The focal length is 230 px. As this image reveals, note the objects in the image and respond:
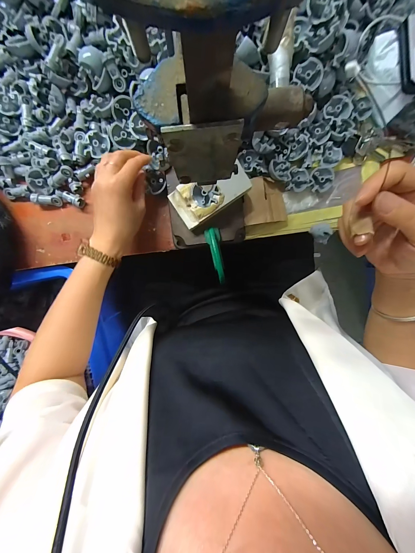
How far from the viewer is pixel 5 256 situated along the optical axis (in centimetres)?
35.7

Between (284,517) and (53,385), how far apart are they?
10.52 inches

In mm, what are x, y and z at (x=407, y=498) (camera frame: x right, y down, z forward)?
(112, 124, 127)

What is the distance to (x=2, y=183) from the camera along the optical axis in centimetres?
35.7

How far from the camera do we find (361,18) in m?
0.33

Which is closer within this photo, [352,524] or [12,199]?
[352,524]

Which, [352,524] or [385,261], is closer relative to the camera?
[352,524]

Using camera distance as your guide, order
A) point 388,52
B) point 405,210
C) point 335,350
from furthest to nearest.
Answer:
point 388,52 > point 335,350 > point 405,210

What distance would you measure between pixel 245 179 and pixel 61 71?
1.041 feet

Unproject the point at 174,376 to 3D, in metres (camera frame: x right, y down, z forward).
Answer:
(-0.032, 0.097, 0.221)

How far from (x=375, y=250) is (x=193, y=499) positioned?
262mm

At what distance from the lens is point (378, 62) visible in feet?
1.10

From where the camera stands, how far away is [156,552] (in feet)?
0.42

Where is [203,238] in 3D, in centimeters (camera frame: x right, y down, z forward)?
(-0.6, -5.8, 34.5)

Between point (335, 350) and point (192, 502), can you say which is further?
point (335, 350)

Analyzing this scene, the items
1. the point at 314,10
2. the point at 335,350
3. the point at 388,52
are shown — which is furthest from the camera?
the point at 388,52

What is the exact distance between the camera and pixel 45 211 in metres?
0.37

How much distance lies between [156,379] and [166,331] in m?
0.10

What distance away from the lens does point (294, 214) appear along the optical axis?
0.37 m

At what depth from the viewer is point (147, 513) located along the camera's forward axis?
14.3 cm

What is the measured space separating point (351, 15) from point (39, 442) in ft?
2.13

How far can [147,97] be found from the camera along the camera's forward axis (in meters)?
0.14

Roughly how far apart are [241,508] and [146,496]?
2.46 inches
